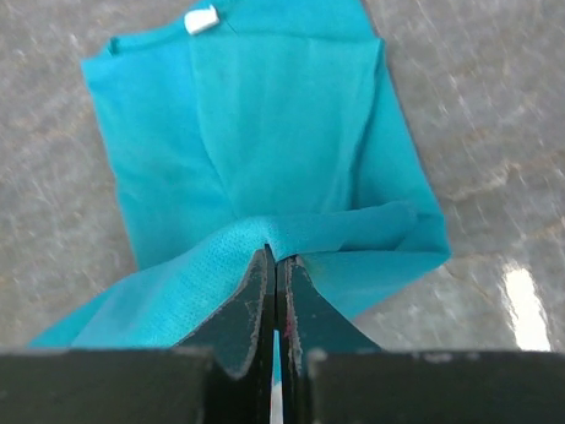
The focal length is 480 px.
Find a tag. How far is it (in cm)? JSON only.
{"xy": [197, 20], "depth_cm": 35.2}
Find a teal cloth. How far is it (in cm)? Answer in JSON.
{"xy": [255, 132], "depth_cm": 32.7}
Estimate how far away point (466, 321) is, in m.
0.28
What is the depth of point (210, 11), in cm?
35.0
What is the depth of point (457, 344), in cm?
28.0
